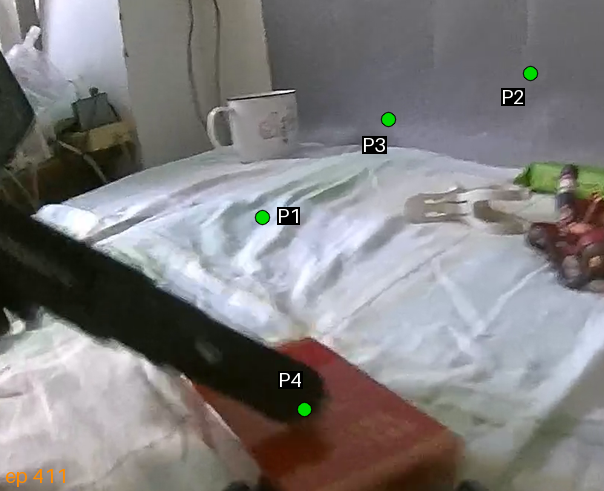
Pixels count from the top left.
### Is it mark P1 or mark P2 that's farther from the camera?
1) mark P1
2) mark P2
2) mark P2

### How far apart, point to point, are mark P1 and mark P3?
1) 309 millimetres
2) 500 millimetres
1) 309 millimetres

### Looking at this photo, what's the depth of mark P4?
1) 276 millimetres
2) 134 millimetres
2) 134 millimetres

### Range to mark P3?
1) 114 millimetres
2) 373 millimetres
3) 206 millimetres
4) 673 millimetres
4) 673 millimetres

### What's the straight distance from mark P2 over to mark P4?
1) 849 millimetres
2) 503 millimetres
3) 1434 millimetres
2) 503 millimetres

